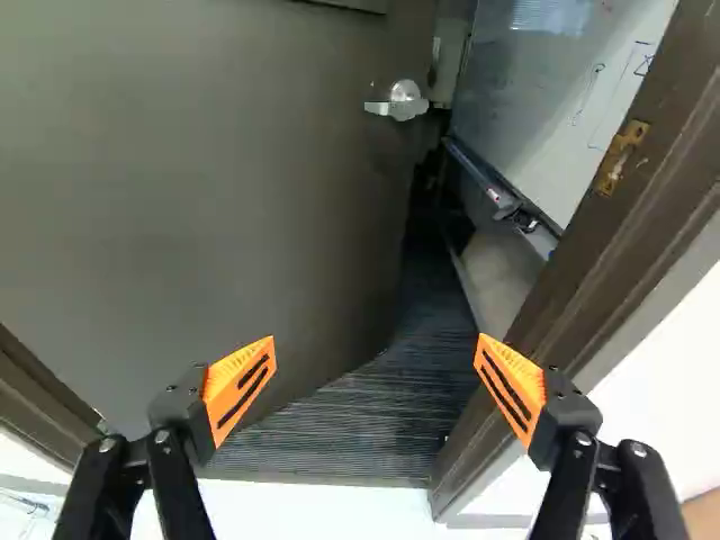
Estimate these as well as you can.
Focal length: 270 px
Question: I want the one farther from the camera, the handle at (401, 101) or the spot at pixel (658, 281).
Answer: handle at (401, 101)

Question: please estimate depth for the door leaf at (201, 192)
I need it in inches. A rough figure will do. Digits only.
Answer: 19

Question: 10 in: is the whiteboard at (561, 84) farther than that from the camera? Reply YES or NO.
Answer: YES.

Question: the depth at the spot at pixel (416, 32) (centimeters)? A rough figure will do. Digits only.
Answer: 55

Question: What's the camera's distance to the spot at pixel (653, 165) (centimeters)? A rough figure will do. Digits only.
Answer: 22

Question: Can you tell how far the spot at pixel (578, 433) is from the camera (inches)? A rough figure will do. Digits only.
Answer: 4

